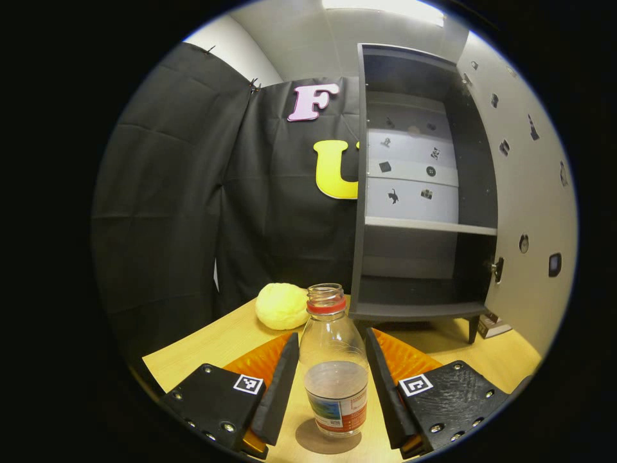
From this vantage point, how far off is the surface at (384,164), in inches?
=> 24.4
In the actual world, the dark cabinet near (423,308) is how far from the pale yellow ball near (281,306), in inches?
=> 14.0
Which is farther from the spot the photo was taken from, the dark cabinet near (423,308) or the pale yellow ball near (281,306)?
=> pale yellow ball
Calculate the distance from the surface at (494,153) to the surface at (247,346). (Unit: inches)
=> 32.6
How far is the surface at (291,142) from the surface at (228,343), in inches?
=> 37.4
Tell me whether the surface at (380,239) is closer to the camera than the surface at (291,142). (Y/N)
=> Y
What is the distance between the surface at (416,302) and the surface at (380,239), measured point to point, in inches?
=> 11.7
